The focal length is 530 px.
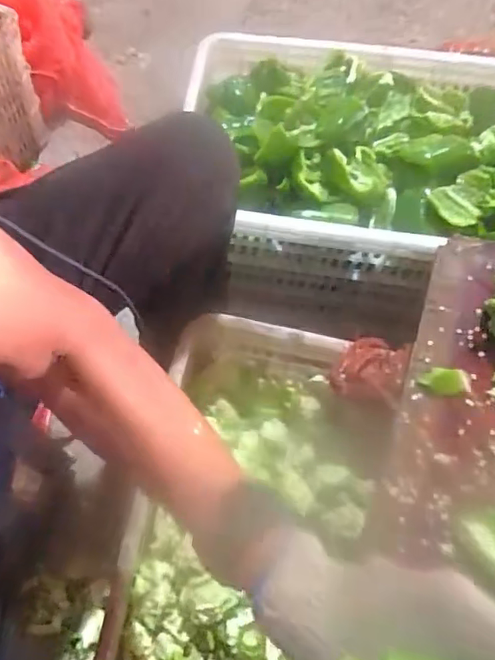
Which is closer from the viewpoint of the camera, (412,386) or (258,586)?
(258,586)

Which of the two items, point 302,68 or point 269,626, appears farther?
point 302,68

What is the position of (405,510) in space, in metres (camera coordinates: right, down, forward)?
(0.127, 0.147, 0.481)

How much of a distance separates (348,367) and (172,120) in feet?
1.034

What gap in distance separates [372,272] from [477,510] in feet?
1.210

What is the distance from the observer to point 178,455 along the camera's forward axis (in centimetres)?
31.8

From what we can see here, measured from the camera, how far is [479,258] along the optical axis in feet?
1.927

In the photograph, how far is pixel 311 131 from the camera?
0.780 meters

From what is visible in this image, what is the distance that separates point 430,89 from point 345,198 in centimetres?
24.7

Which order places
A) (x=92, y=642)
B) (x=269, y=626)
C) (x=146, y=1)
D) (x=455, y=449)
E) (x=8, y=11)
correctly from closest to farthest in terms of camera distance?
1. (x=269, y=626)
2. (x=455, y=449)
3. (x=92, y=642)
4. (x=8, y=11)
5. (x=146, y=1)

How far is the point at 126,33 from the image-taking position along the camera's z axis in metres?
1.194

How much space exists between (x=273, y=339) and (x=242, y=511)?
1.094ft

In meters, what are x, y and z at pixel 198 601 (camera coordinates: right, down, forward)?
(-0.049, 0.252, 0.518)

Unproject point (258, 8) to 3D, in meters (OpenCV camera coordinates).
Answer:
(0.025, -0.826, 1.321)

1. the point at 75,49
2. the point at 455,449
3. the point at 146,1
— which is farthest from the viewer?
the point at 146,1

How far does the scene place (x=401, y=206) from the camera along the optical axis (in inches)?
30.53

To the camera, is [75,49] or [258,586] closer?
[258,586]

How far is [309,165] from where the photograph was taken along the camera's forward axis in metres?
0.764

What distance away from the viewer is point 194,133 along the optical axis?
0.520 m

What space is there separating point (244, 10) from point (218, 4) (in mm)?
69

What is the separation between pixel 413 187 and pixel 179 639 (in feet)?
2.025

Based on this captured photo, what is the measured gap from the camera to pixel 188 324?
0.631 meters

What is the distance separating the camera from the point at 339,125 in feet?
2.539
